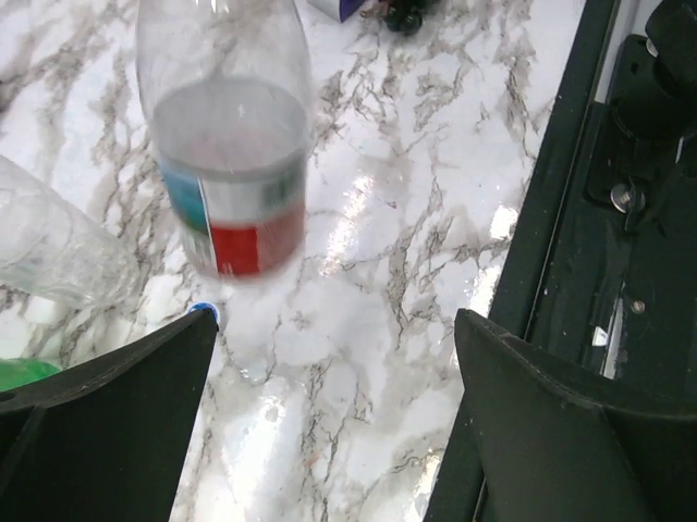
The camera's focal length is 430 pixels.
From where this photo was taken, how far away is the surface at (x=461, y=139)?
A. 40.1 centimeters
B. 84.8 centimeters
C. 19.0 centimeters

A

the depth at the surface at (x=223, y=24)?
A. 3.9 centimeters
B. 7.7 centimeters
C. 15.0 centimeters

C

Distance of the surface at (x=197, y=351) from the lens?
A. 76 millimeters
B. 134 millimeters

B

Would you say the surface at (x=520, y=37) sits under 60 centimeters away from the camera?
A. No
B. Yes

B

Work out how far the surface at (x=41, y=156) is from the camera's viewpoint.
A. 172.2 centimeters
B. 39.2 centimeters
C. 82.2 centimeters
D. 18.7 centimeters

B

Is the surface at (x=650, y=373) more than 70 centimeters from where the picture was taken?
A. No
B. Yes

A

